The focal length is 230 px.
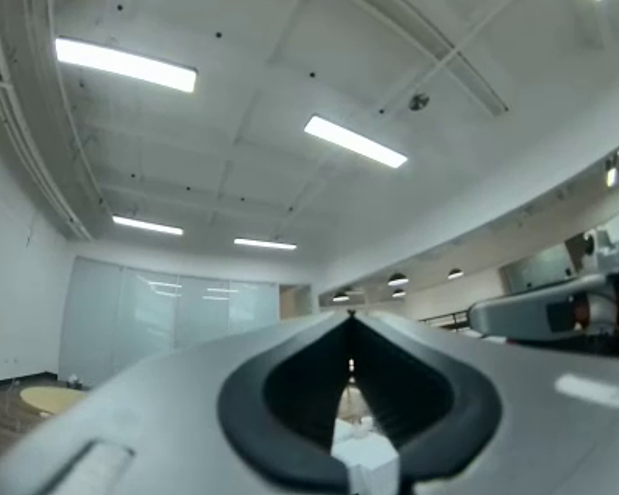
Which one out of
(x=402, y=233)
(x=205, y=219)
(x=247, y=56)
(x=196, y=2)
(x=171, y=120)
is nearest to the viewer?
(x=196, y=2)

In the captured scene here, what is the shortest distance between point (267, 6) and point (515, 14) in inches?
93.54

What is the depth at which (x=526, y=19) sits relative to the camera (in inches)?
36.96

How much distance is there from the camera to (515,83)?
162.3 cm

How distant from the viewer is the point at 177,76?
124.7cm

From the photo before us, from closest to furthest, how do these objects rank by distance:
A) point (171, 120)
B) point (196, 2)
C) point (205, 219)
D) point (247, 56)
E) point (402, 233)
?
point (196, 2) → point (247, 56) → point (171, 120) → point (402, 233) → point (205, 219)

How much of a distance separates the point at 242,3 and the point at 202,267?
4560mm

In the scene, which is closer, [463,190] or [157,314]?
[463,190]

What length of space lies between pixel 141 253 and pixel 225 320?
2131mm

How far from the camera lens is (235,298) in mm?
4878

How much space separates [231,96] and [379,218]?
3019 mm

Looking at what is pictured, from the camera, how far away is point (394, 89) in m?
2.141

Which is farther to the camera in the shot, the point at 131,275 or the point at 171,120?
the point at 131,275

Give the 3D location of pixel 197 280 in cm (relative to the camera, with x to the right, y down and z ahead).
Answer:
(-227.1, 71.0, 468.1)

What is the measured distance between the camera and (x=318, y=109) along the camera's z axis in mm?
2484

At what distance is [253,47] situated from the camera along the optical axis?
1.729m

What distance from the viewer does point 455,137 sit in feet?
8.720

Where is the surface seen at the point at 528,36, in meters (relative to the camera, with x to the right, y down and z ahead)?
(2.184, -2.039, 1.089)

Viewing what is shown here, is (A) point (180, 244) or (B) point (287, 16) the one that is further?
(A) point (180, 244)

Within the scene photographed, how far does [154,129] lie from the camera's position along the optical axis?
2.643 meters

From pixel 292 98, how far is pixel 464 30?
1.975m

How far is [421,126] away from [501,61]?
1284 millimetres

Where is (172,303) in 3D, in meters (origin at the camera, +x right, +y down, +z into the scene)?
(-2.621, 1.139, 4.314)
